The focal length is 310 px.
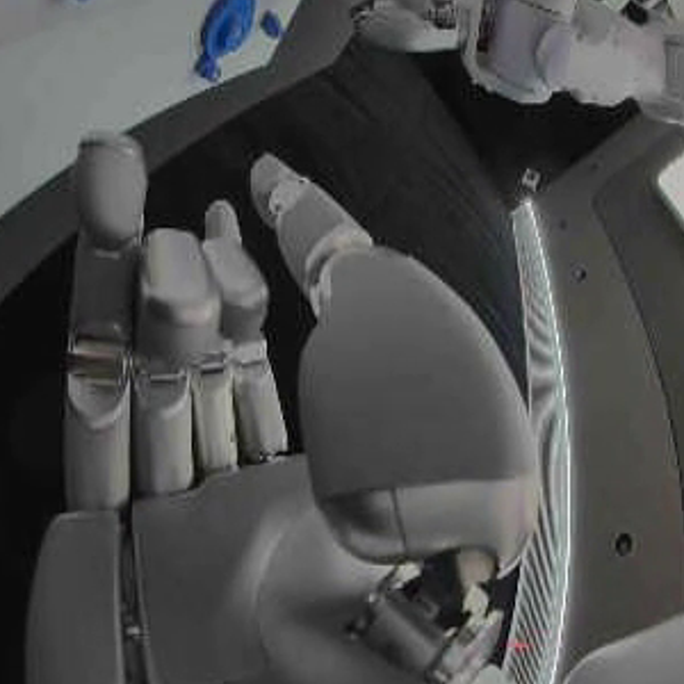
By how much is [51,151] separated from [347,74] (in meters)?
1.443

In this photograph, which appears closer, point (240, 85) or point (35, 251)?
point (35, 251)

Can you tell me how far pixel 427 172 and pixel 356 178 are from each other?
23.30 inches

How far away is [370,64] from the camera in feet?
4.654

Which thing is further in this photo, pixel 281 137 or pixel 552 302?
pixel 552 302

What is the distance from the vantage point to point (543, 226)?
1.951 m

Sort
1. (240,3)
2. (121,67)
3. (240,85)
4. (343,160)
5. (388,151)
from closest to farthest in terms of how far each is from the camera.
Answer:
(121,67) < (240,3) < (240,85) < (343,160) < (388,151)

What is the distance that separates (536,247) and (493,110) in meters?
0.935

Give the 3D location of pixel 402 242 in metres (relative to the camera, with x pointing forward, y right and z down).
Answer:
(1.058, 0.219, -0.276)

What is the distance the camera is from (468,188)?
1.733m

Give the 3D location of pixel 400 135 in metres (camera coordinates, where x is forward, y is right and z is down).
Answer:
(1.341, 0.308, -0.788)

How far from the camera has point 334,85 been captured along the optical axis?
1111mm

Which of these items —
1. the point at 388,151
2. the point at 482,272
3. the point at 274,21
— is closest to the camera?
the point at 274,21

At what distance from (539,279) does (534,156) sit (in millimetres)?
935

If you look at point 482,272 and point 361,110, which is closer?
point 361,110

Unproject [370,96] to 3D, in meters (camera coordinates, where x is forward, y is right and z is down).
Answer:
(1.284, 0.170, -0.936)

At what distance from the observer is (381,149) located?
3.888ft

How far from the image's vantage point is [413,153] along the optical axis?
1.376 metres

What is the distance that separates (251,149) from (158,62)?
25.46 inches

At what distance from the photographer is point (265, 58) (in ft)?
1.041

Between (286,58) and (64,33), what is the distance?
39.6cm

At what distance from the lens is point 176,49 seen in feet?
0.551

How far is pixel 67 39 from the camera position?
80 mm
